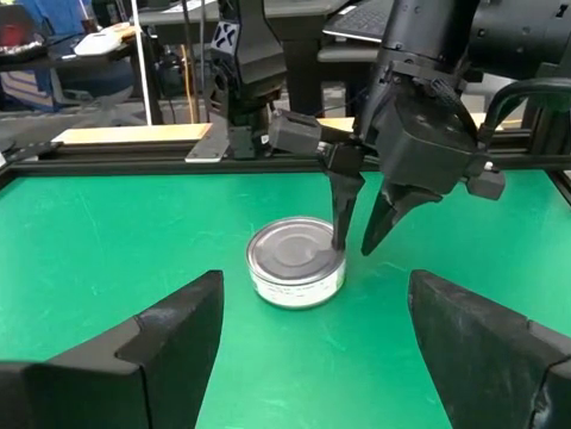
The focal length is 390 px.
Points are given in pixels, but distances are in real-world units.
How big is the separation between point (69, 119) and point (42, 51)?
946 millimetres

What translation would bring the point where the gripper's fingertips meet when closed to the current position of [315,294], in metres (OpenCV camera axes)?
(0.014, 0.045, 0.203)

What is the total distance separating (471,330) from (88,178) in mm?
570

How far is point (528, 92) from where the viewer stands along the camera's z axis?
0.684 feet

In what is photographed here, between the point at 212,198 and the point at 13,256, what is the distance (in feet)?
0.73

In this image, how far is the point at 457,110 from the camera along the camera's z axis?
0.776ft

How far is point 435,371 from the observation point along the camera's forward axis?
0.295 feet

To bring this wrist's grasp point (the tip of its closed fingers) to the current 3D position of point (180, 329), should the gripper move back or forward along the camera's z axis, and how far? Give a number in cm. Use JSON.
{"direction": "back", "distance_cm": 4.0}

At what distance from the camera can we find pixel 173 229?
0.43m

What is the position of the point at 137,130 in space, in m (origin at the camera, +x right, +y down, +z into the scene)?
(-0.263, -0.149, 0.683)

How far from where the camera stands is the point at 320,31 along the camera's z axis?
0.72 metres

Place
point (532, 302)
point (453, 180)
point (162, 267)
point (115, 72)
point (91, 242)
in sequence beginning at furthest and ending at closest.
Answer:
point (115, 72)
point (91, 242)
point (162, 267)
point (532, 302)
point (453, 180)

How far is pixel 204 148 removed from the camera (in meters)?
0.54

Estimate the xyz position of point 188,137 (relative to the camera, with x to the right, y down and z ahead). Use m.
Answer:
(-0.155, -0.123, 0.616)

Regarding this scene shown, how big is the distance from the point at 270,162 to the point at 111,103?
2.62 m

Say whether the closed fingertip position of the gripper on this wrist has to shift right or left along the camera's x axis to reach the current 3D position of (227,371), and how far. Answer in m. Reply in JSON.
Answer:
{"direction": "left", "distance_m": 0.052}

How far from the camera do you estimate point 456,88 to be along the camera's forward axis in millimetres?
250

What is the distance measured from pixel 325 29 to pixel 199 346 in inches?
28.57

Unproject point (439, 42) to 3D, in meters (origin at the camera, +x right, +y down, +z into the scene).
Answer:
(0.096, -0.107, 0.238)

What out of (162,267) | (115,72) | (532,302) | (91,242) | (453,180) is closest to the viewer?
(453,180)

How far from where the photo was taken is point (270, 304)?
1.073 feet

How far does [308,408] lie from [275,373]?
35mm

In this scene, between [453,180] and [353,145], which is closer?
[453,180]

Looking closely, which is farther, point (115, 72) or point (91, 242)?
point (115, 72)

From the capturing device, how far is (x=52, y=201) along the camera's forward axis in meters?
0.50

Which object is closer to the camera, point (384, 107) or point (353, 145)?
point (384, 107)

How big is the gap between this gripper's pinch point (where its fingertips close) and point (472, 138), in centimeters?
16.8
